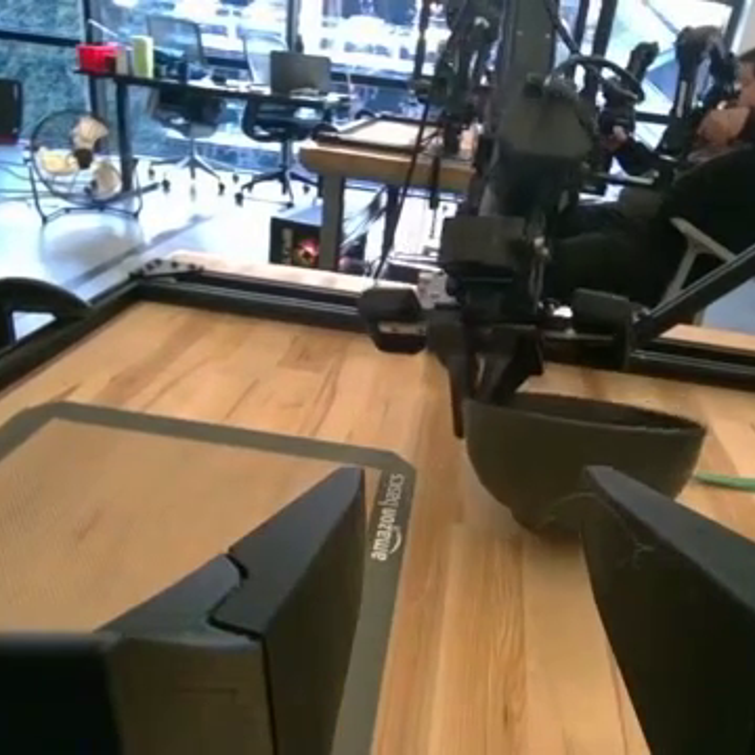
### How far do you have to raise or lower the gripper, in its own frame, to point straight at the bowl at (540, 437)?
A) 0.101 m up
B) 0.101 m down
B

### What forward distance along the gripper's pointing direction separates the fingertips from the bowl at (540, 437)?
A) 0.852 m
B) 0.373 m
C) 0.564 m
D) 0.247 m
D

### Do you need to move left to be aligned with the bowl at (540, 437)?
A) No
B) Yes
A

